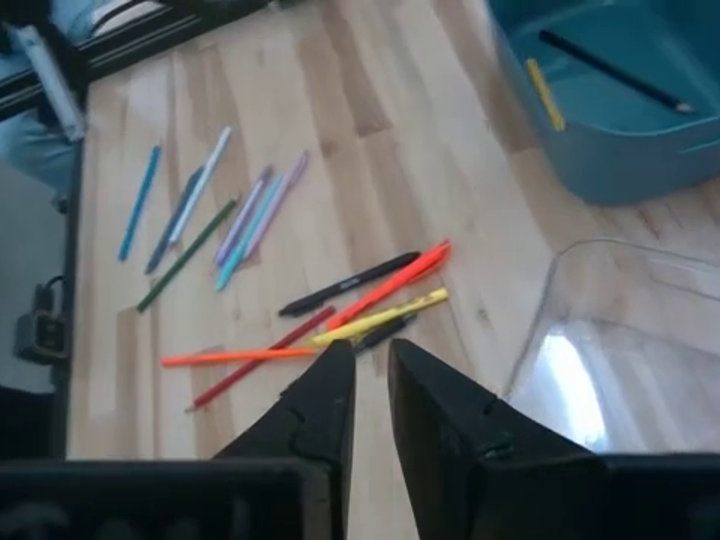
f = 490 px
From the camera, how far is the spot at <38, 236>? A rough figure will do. About 1754 mm.
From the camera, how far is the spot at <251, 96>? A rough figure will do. About 607 mm.
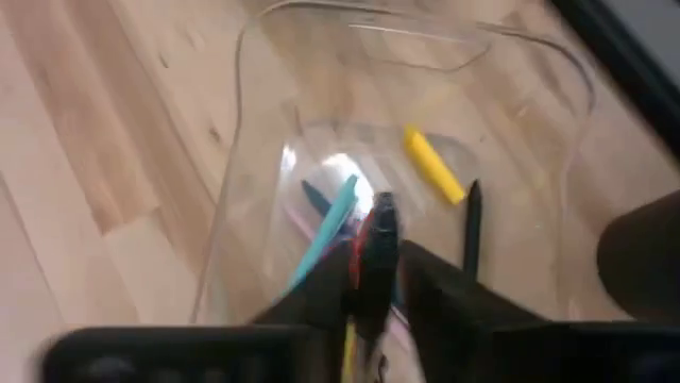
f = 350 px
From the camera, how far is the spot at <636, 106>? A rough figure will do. About 276 mm.
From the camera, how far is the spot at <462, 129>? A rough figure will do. About 268 mm.
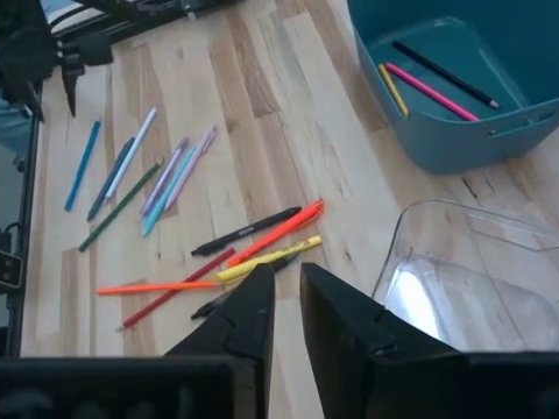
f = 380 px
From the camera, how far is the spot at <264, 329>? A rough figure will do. About 68 mm.
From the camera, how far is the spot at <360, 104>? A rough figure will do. About 521 mm.
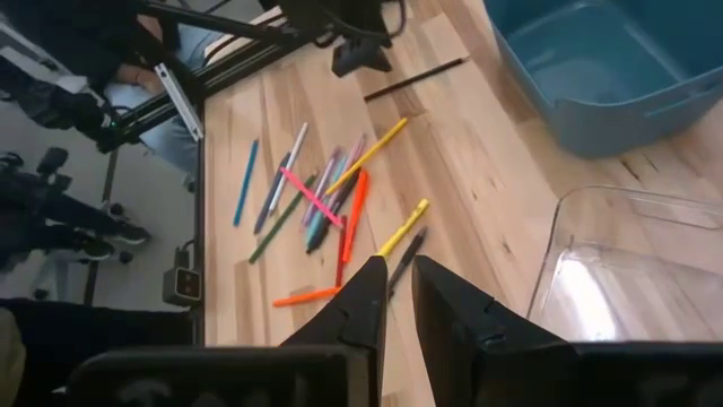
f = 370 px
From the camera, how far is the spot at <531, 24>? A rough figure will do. About 519 mm.
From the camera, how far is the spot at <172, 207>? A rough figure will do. About 1923 mm.
